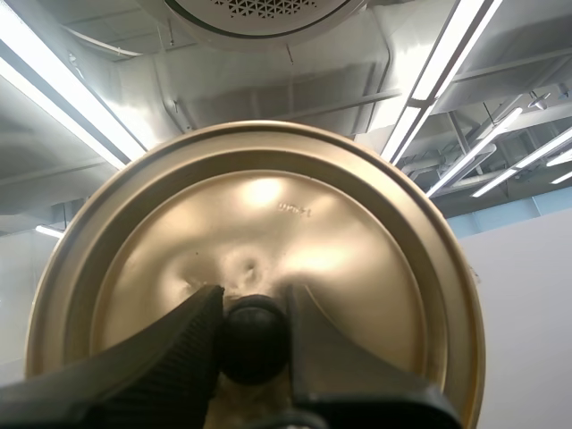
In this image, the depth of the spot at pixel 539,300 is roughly 58.8 cm.
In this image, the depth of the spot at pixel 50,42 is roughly 135.5 cm.
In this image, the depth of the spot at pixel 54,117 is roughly 168.4 cm.
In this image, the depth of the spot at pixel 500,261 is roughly 61.2 cm.
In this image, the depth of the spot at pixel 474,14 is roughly 159.4 cm.
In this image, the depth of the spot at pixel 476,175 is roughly 490.2 cm.
